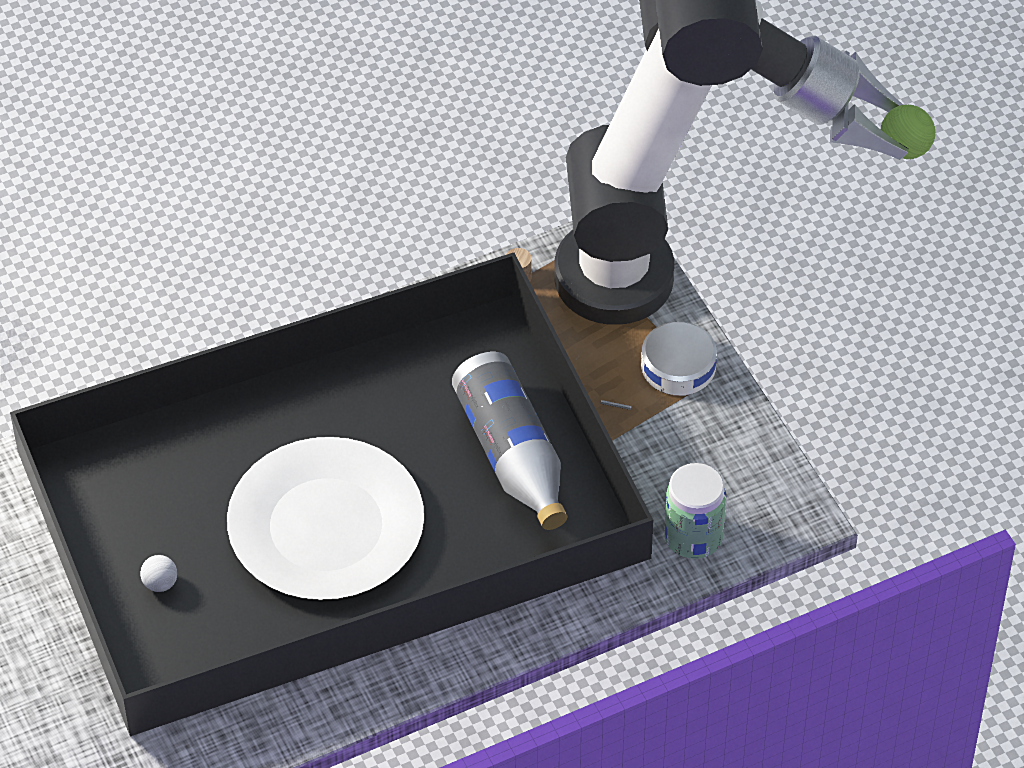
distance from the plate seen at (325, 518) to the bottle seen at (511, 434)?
around 23 cm
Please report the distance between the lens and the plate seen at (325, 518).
around 388 cm
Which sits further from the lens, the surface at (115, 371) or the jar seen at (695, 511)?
the surface at (115, 371)
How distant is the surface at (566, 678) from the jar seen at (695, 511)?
around 106 cm
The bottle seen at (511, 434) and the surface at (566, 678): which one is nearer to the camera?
the bottle seen at (511, 434)
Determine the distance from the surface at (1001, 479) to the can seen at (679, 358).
around 115 cm
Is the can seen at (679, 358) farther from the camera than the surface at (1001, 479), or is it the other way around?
the surface at (1001, 479)
